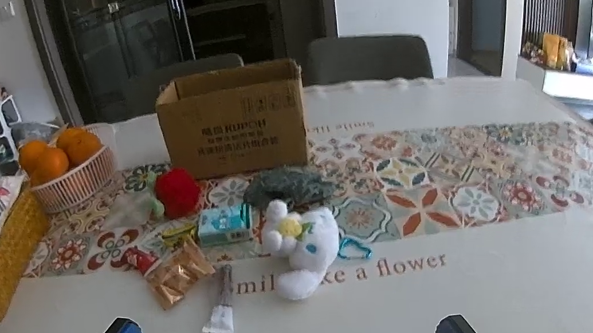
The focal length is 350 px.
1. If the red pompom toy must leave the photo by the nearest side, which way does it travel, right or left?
Left
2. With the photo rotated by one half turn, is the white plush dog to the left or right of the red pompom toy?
Left
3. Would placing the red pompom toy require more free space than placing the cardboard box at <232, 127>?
No
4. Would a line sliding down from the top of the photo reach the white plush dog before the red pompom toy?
No
